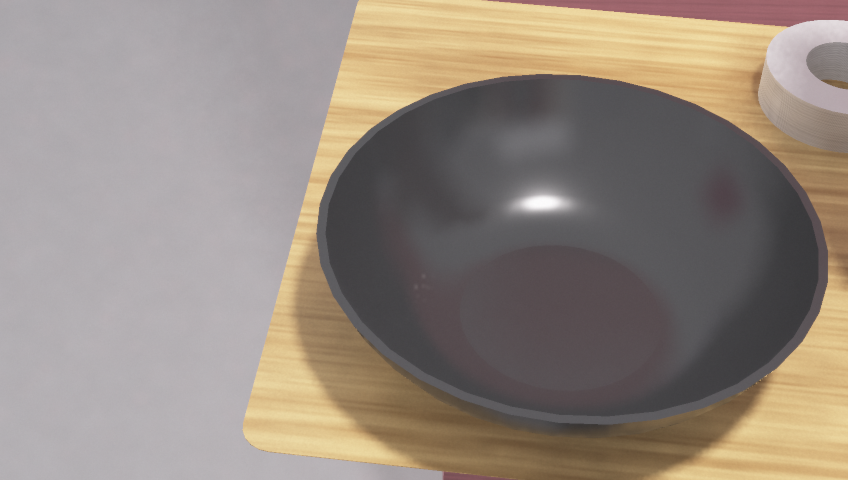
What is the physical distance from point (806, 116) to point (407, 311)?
0.188 metres

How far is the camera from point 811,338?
1.662 feet

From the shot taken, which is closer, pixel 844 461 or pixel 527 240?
pixel 844 461

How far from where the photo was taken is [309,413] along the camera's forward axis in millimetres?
477

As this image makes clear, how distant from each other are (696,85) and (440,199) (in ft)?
0.466

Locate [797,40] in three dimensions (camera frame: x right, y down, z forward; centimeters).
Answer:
(15.2, -8.1, 60.2)

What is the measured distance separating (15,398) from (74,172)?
373 millimetres

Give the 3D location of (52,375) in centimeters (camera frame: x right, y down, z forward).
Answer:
(-40.6, 14.8, 161.4)

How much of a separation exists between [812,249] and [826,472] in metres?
0.071

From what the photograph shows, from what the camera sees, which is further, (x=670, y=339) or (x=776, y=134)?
(x=776, y=134)

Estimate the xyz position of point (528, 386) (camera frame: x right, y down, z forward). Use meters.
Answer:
(0.034, 0.048, 0.482)

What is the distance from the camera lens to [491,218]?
53.5cm

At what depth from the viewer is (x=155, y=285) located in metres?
1.718

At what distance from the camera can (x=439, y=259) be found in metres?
0.521

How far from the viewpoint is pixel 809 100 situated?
22.54 inches

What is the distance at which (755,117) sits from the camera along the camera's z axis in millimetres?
595

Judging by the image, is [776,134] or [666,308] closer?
[666,308]

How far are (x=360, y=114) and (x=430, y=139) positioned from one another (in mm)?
70

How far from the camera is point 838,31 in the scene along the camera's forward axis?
0.607m

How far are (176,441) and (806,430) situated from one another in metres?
1.151

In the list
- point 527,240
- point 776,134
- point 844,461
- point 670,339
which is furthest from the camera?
point 776,134

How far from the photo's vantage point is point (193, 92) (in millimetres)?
1985

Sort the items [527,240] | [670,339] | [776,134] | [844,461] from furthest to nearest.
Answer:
[776,134]
[527,240]
[670,339]
[844,461]
